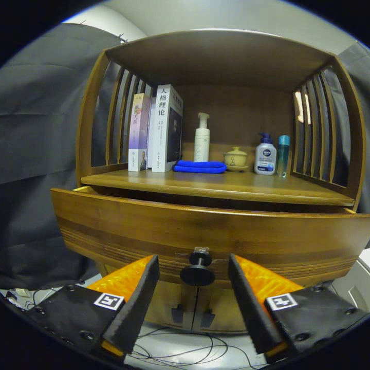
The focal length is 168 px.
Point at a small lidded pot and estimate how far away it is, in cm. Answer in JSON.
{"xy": [235, 159], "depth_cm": 46.6}
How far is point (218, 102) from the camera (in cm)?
51.9
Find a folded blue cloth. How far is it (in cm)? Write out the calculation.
Position in the image: (200, 166)
Edges: (174, 166), (226, 168)
Span in the image = √((226 − 174)² + (168 − 166)²) = 52 px
Actual span ≈ 13.4 cm
Depth = focal length × actual span / span in the image = 168 × 13.4 / 52 = 43.3 cm
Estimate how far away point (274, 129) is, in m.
0.507
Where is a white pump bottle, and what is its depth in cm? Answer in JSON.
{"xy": [202, 139], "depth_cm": 46.4}
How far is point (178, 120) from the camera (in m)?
0.471
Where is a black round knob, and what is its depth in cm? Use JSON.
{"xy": [198, 272], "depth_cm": 13.6}
